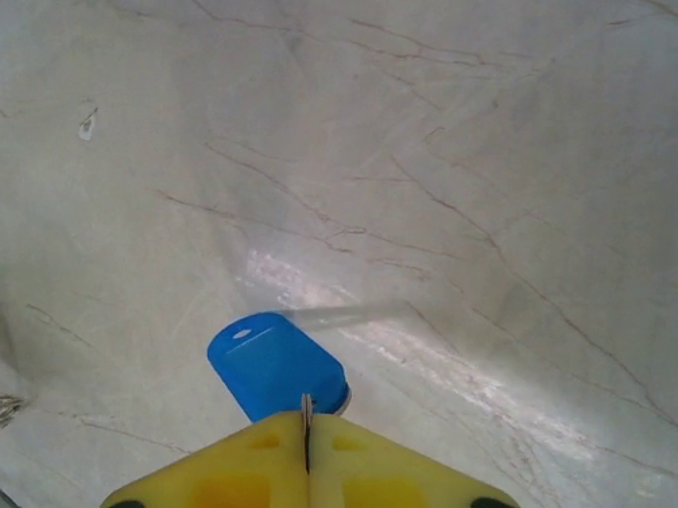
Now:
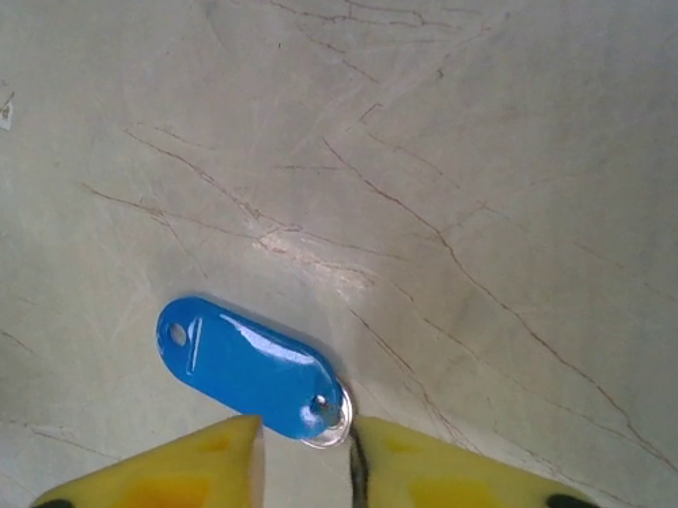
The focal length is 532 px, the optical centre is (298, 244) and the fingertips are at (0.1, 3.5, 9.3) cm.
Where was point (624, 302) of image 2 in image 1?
[644, 293]
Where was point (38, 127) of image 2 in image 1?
[118, 139]
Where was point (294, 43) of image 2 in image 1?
[369, 75]
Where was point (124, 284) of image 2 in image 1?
[191, 282]
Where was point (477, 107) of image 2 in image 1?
[525, 132]
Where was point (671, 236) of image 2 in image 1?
out of view
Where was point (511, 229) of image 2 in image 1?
[550, 233]
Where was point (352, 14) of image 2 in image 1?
[421, 53]
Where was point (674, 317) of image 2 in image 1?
out of view
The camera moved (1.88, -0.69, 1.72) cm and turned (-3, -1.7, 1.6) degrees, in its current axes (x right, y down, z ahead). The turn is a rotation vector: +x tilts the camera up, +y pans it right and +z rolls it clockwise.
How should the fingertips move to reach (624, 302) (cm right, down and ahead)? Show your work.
In image 1: (644, 293)
Lens distortion: small
Without the rotation = (644, 293) rotated by (3, 1.7, -1.6) degrees = (667, 256)
Shift in y = 256 - 302 = -46 px
Pixels from centre = 256 - 244 = 12 px
Depth = (focal length × move down - pixels from centre × move ahead) / shift = (532 × (-0.69) - 12 × 1.72) / (-46) = (-367.08 - 20.64) / (-46) = -387.72 / (-46) = 8.4 cm
Right of the camera = (x - centre x) × depth / focal length = (624 - 298) × 8.4 / 532 = 5.1 cm
Down from the camera = (y - centre y) × depth / focal length = (302 - 244) × 8.4 / 532 = 0.9 cm
From the fingertips = (right, down, depth) - fingertips = (5.1, 0.9, 8.4) - (0.1, 3.5, 9.3) = (5.0, -2.6, -0.9) cm
Would the fingertips close on that exact spot? no
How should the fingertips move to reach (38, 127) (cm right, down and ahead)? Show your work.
In image 1: (118, 139)
Lens distortion: small
Without the rotation = (118, 139) rotated by (3, 1.7, -1.6) degrees = (130, 116)
Shift in x = 130 - 38 = 92 px
Pixels from centre = 130 - 298 = -168 px
Depth = (focal length × move right - pixels from centre × move ahead) / shift = (532 × 1.88 - (-168) × 1.72) / 92 = (1000.16 - (-288.96)) / 92 = 1289.12 / 92 = 14.0 cm
Right of the camera = (x - centre x) × depth / focal length = (38 - 298) × 14.0 / 532 = -6.8 cm
Down from the camera = (y - centre y) × depth / focal length = (127 - 244) × 14.0 / 532 = -3.1 cm
From the fingertips = (right, down, depth) - fingertips = (-6.8, -3.1, 14.0) - (0.1, 3.5, 9.3) = (-6.9, -6.6, 4.7) cm
Would the fingertips close on that exact spot? no
